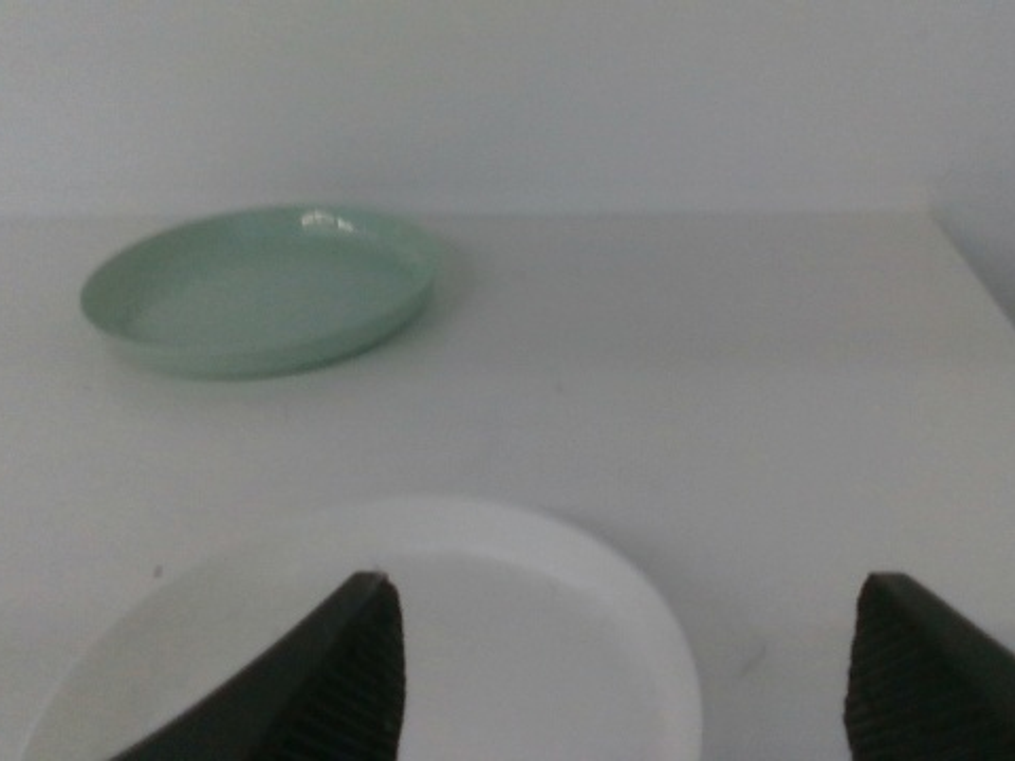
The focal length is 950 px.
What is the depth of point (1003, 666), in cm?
9.1
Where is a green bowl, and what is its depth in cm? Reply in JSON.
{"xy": [263, 292], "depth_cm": 54.2}
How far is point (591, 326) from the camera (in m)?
0.499
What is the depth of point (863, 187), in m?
0.611
